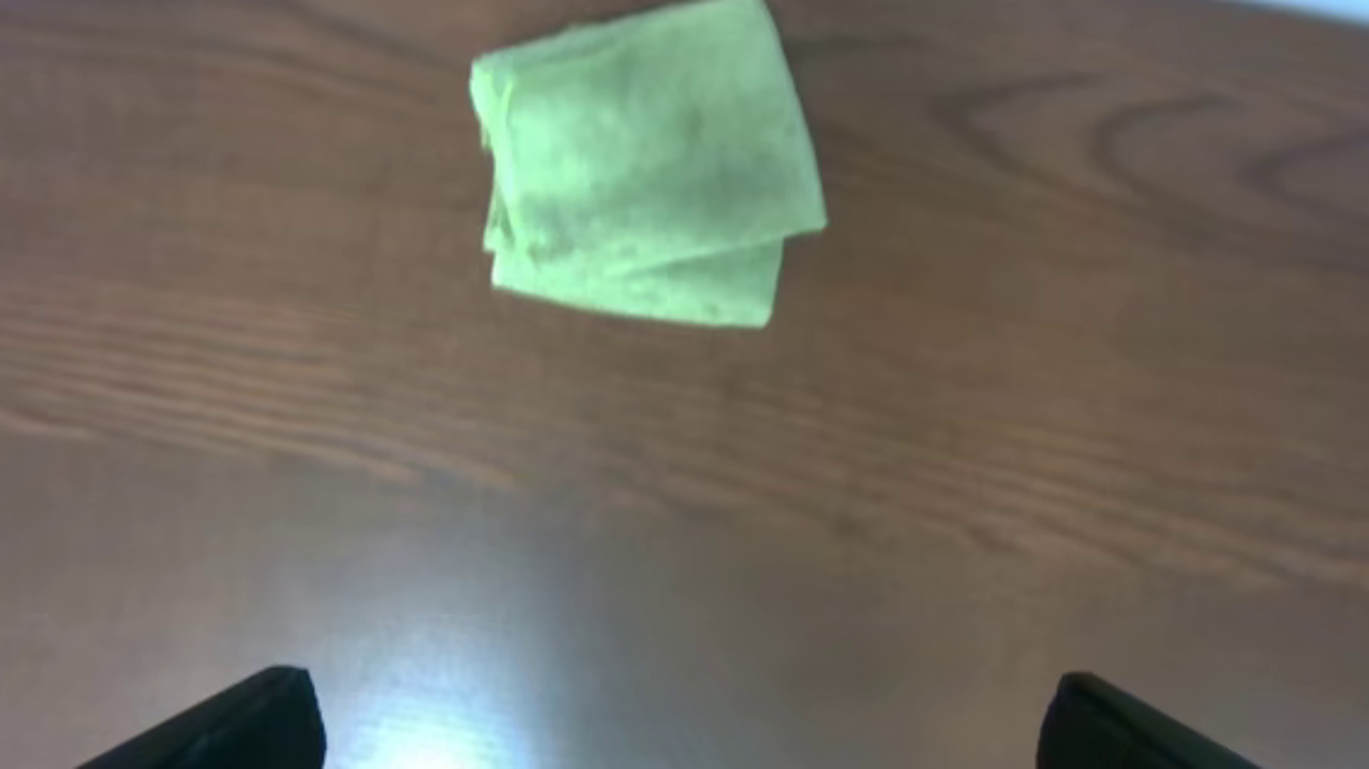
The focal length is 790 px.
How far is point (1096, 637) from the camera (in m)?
0.446
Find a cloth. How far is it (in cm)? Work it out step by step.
Position in the image: (637, 107)
Edges: (493, 210), (811, 147)
Apparent size = √((811 − 493)² + (210 − 147)²) = 324 px
True size ≈ 16.1 cm
Distance = focal length × true size / apparent size = 790 × 16.1 / 324 = 39.3 cm
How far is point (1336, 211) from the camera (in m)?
0.474
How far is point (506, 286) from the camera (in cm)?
42.0
